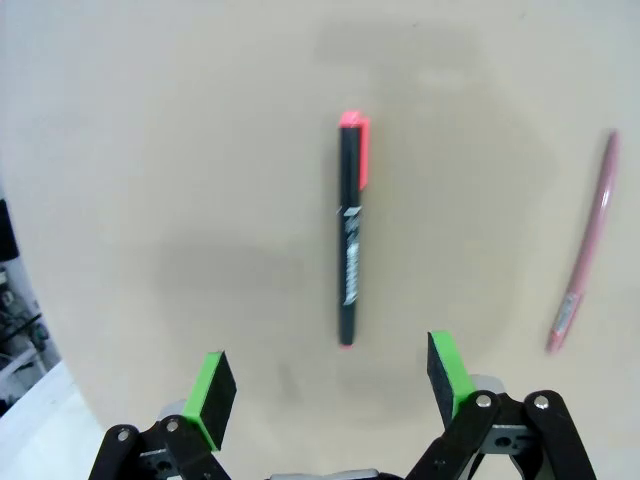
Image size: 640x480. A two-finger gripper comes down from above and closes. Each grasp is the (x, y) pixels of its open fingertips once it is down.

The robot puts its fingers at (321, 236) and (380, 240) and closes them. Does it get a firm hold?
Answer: Yes

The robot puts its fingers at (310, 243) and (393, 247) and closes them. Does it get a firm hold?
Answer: Yes

